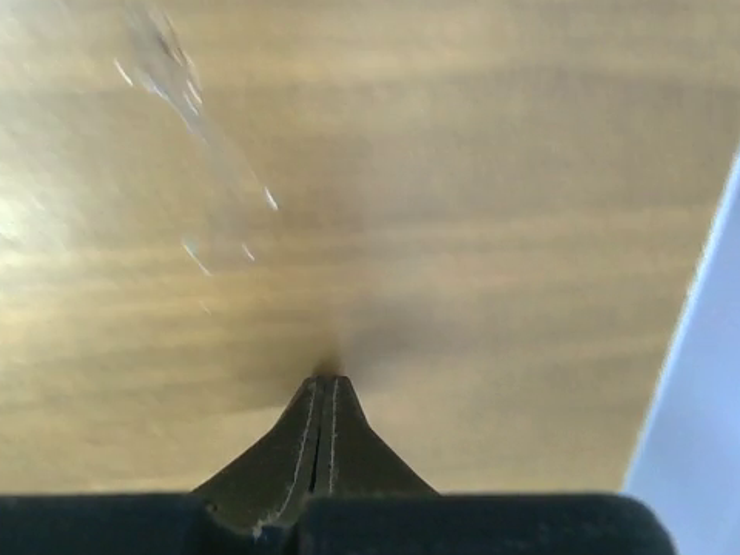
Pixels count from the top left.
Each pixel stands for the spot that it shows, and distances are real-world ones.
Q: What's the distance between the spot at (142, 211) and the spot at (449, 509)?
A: Approx. 10.4 cm
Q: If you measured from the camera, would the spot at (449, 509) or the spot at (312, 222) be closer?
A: The spot at (449, 509)
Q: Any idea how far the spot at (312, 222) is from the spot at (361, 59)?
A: Approx. 3.4 cm
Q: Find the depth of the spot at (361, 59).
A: Approx. 11.7 cm
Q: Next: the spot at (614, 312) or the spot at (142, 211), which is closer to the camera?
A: The spot at (142, 211)
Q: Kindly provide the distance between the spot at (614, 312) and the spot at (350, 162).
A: Approx. 8.3 cm
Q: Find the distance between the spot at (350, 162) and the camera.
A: Approx. 12.6 cm
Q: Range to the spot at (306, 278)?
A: Approx. 13.6 cm
